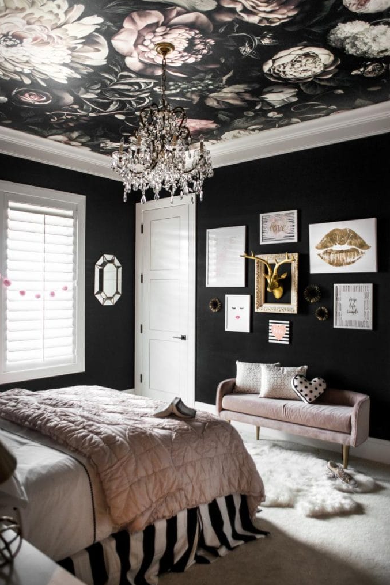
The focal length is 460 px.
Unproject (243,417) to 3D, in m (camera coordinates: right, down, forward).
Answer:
(0.45, 1.17, 4.30)

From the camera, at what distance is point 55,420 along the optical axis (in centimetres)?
264

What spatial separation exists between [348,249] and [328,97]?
1.32 metres

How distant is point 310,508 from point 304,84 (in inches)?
120

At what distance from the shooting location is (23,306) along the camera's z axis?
15.7 ft

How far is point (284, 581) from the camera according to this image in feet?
7.83

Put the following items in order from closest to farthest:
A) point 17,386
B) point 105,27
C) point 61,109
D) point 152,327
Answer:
point 105,27 → point 61,109 → point 17,386 → point 152,327

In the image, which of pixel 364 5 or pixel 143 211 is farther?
pixel 143 211

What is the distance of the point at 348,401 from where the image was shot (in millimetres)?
4075

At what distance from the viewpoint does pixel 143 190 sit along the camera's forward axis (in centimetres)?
332

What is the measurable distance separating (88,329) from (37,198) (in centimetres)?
160

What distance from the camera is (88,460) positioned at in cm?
231

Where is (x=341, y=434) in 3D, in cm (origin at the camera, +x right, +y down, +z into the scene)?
(118, 115, 372)

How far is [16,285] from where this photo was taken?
472 cm

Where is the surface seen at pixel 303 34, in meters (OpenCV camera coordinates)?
(0.65, -1.55, 2.77)

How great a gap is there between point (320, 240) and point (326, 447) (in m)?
1.95

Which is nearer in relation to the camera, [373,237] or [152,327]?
[373,237]

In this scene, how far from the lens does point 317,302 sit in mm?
4423

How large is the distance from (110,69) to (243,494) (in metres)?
2.98

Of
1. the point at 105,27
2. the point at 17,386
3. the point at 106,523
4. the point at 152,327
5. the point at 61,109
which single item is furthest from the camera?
the point at 152,327

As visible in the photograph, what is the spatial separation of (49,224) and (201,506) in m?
3.51

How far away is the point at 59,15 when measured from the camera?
8.48 ft

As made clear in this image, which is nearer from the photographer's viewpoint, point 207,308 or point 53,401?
point 53,401
